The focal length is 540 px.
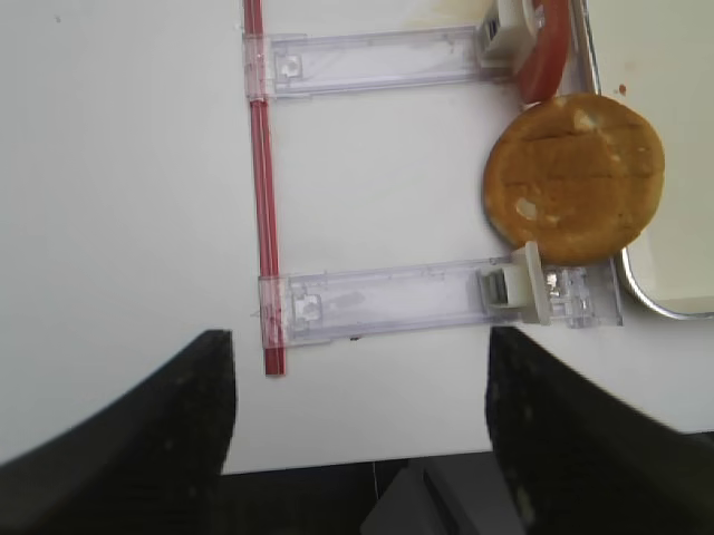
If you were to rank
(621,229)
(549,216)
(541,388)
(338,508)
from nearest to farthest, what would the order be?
(541,388)
(621,229)
(549,216)
(338,508)

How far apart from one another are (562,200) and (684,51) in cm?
13.5

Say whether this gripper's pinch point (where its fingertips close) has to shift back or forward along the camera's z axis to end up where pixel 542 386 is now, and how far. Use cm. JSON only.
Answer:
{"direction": "back", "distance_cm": 3.1}

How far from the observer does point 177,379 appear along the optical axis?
0.303ft

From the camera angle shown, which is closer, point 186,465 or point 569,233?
point 186,465

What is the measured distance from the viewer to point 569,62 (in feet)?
1.030

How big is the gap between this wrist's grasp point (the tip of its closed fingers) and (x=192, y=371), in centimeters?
4.0

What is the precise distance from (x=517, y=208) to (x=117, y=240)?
0.710 ft

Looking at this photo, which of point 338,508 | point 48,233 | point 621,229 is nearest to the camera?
point 621,229

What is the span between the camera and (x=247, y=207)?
0.305m

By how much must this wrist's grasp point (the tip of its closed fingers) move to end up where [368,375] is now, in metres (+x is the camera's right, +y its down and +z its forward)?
(0.004, 0.044, 0.172)

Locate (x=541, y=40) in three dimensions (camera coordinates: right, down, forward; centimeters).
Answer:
(8.8, -9.7, 26.6)

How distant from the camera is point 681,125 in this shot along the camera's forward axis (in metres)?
0.315

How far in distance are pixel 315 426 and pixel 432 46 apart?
22.4 cm

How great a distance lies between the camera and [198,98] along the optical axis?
0.314m

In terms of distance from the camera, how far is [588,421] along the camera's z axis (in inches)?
3.08

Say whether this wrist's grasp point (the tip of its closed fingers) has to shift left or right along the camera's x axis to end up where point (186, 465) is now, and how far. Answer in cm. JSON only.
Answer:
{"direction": "left", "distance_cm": 2.9}

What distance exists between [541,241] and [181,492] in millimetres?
228

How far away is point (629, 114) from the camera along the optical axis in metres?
0.262

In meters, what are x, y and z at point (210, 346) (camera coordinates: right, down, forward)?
(-0.029, 0.020, 0.106)

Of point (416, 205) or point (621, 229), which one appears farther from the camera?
point (416, 205)

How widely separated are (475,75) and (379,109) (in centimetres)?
5.9

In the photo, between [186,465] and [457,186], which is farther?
[457,186]

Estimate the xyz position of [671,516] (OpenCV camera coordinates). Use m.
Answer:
(0.031, 0.027, 0.054)

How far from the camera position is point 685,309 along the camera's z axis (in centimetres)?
28.3

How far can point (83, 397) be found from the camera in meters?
0.289

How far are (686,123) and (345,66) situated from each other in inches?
7.80
